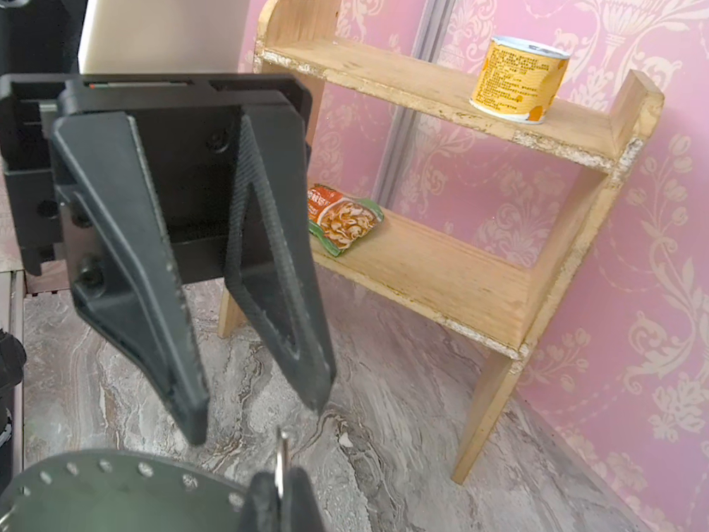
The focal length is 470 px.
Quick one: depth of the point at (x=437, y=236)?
Somewhere near 74 cm.
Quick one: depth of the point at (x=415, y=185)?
Somewhere near 103 cm.
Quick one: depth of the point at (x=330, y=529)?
Somewhere near 57 cm.
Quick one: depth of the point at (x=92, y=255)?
Somewhere near 14 cm.
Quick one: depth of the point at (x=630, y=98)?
Somewhere near 52 cm.
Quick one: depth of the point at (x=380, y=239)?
Somewhere near 69 cm.
